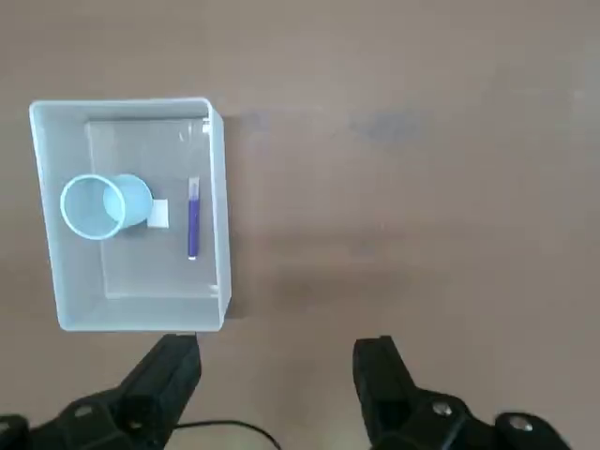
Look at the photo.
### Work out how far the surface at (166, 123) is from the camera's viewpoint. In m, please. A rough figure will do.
0.56 metres, roughly.

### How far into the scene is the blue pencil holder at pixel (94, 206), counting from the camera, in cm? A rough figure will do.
Approximately 57 centimetres.

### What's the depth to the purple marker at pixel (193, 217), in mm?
It's about 588 millimetres away.

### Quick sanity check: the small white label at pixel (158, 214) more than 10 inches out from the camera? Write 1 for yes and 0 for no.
1

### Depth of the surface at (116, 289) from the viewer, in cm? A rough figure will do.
Its depth is about 61 centimetres.

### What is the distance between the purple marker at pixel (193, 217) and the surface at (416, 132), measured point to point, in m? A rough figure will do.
~0.38 metres

